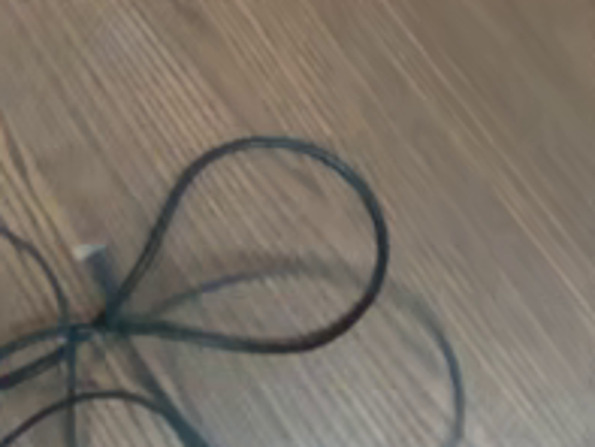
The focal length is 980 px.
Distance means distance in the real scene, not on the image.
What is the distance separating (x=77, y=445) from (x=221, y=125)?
0.180m

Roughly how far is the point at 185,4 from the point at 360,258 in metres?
0.169

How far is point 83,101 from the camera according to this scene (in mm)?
512

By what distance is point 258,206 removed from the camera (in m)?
0.514

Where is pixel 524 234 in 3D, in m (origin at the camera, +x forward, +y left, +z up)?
(0.537, -0.118, -0.005)

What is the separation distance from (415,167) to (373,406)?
0.129m

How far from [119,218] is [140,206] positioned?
1.3cm

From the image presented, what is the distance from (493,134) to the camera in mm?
549

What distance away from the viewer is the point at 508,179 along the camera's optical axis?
544 mm

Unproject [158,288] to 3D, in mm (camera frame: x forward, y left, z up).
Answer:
(493, 71, -32)

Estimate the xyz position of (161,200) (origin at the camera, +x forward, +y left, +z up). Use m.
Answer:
(0.505, 0.071, 0.012)

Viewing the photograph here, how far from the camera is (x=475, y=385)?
51.0cm

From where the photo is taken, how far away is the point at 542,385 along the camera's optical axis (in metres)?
0.517

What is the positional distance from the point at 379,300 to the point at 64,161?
17.7 cm

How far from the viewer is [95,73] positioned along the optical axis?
518 mm

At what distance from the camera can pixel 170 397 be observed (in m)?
0.481

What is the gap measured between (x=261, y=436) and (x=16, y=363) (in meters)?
0.124

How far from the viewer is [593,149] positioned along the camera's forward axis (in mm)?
558
